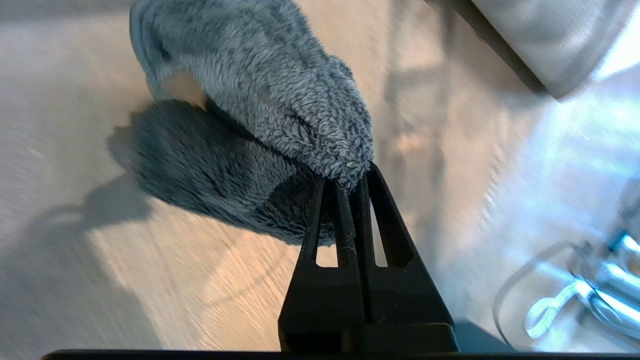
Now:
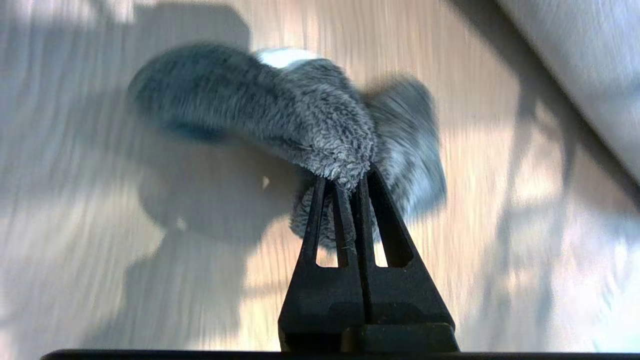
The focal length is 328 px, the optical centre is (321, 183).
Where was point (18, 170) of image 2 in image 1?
out of view
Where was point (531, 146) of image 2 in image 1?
[410, 7]
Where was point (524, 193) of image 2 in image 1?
[407, 59]
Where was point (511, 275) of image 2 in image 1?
[403, 139]
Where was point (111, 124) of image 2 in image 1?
out of view
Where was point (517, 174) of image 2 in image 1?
[398, 35]
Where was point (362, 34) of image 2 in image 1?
out of view
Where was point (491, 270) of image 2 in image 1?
[383, 134]
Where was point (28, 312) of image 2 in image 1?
out of view
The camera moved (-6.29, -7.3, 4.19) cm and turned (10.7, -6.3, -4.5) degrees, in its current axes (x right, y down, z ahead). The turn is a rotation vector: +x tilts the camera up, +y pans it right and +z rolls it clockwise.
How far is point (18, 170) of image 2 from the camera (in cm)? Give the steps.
In image 1: out of view, so can't triangulate
Depth by eye: about 16.3 cm
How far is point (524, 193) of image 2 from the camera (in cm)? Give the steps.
In image 1: (407, 59)
Lens distortion: small
Corrected for the turn = (407, 59) rotated by (-10.7, 6.3, 4.5) degrees = (449, 130)
Shift in x = 449 - 524 = -75 px
Pixels from centre = 449 - 321 = 128 px
Depth = (focal length * move right - pixels from centre * move ahead) / shift = (328 * (-6.29) - 128 * 4.19) / (-75) = (-2063.12 - 536.32) / (-75) = -2599.44 / (-75) = 34.7 cm
